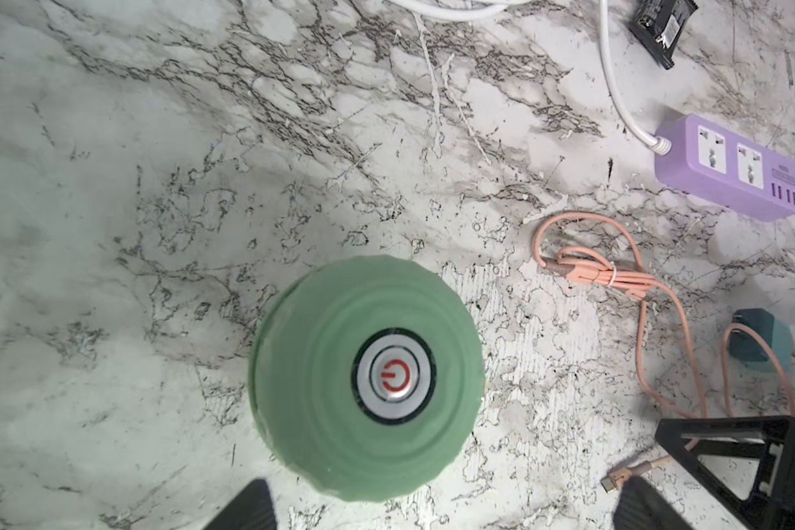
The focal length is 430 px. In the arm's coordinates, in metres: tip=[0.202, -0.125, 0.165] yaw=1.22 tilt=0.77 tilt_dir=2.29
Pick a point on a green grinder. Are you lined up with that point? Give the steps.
Green grinder: pixel (367, 363)
Going straight down, the gripper lands at: (384, 454)
Error right in the picture ≈ -0.006 m
Error up in the picture ≈ 0.026 m
Picture right, in the arm's axes = (cos(yaw), sin(yaw)) = (cos(1.22), sin(1.22)) = (0.344, 0.939)
Picture up, in the arm's axes = (-sin(yaw), cos(yaw)) = (-0.939, 0.344)
Move = error right × picture right + error up × picture up = -0.006 × (0.344, 0.939) + 0.026 × (-0.939, 0.344) = (-0.026, 0.003) m
Target = tip + move = (0.202, -0.125) + (-0.026, 0.003) = (0.176, -0.122) m
Length of the move = √((-0.026)² + 0.003²) = 0.026 m
Lined up (within 0.02 m)? 0.026 ≥ 0.02, so no
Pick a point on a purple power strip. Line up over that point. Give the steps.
Purple power strip: pixel (716, 166)
Going straight down, the gripper lands at: (384, 454)
Error right in the picture ≈ 0.307 m
Error up in the picture ≈ 0.163 m
Picture right, in the arm's axes = (cos(yaw), sin(yaw)) = (cos(1.22), sin(1.22)) = (0.344, 0.939)
Picture up, in the arm's axes = (-sin(yaw), cos(yaw)) = (-0.939, 0.344)
Move = error right × picture right + error up × picture up = 0.307 × (0.344, 0.939) + 0.163 × (-0.939, 0.344) = (-0.047, 0.344) m
Target = tip + move = (0.202, -0.125) + (-0.047, 0.344) = (0.155, 0.219) m
Length of the move = √((-0.047)² + 0.344²) = 0.347 m
Already lined up (within 0.02 m)? 0.347 ≥ 0.02, so no
